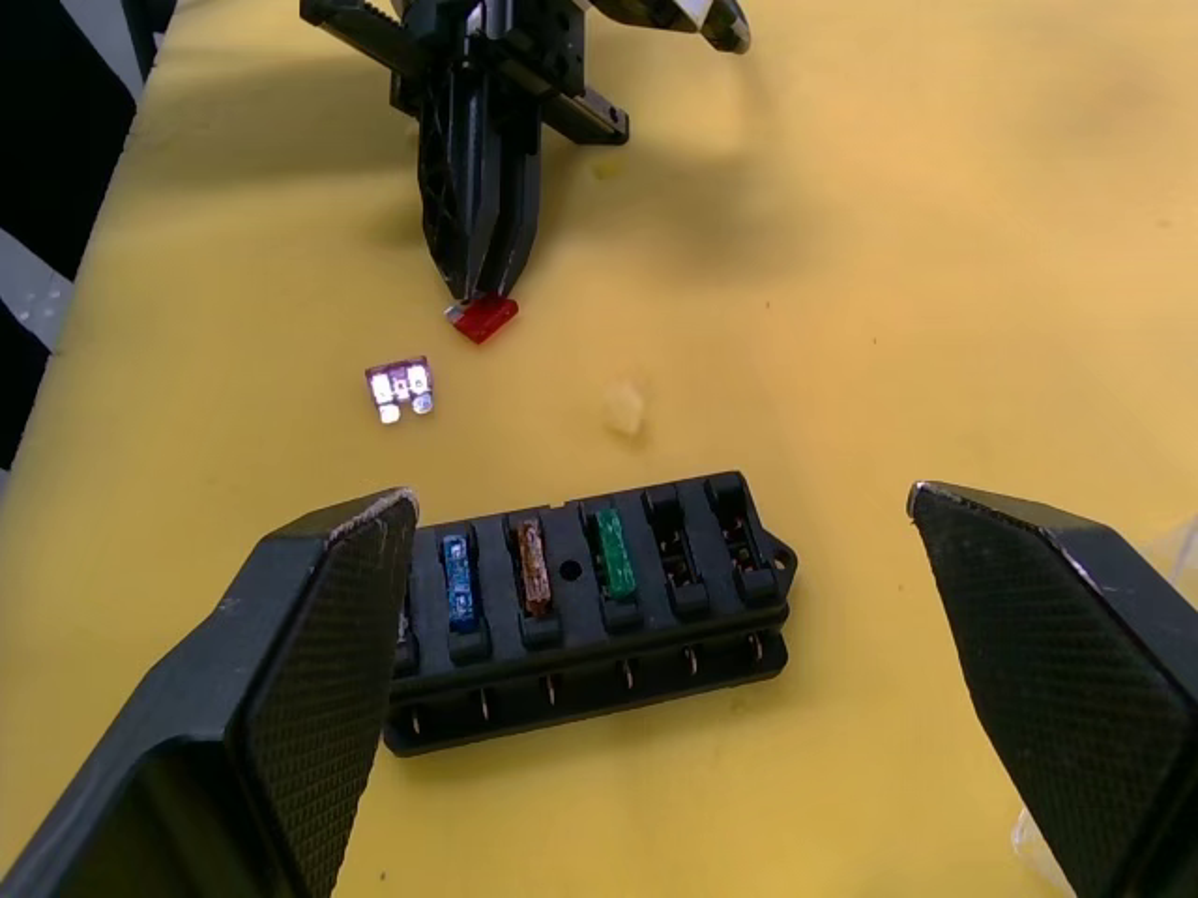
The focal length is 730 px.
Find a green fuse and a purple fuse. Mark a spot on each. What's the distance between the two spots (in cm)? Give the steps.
Green fuse: pixel (622, 580), depth ≈ 15.4 cm
Purple fuse: pixel (401, 382), depth ≈ 21.7 cm
Offset across the image ≈ 7.8 cm
Depth offset = 21.7 - 15.4 = 6.3 cm
Straight-line distance = sqrt(offset across the image^2 + depth offset^2) = sqrt(7.8^2 + 6.3^2) = 10.0 cm
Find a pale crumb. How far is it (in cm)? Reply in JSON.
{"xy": [622, 401], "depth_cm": 22.0}
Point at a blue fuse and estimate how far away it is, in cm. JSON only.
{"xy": [455, 552], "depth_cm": 15.7}
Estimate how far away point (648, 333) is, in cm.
23.5
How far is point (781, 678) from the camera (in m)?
0.18
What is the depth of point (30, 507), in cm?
19.7
